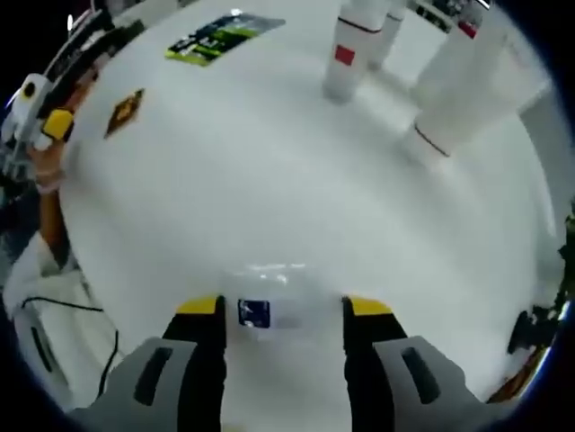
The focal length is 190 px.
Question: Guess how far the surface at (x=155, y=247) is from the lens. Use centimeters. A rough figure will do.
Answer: It's roughly 13 cm from the lens.

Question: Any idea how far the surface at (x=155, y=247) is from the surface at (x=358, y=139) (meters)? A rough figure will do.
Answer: Just about 0.20 m.

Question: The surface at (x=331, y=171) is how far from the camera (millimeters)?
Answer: Approximately 143 mm.

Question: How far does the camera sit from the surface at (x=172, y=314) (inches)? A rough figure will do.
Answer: Depth: 5 in.

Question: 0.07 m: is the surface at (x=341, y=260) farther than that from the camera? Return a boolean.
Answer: True

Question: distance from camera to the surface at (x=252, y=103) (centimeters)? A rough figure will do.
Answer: Maybe 15 cm.

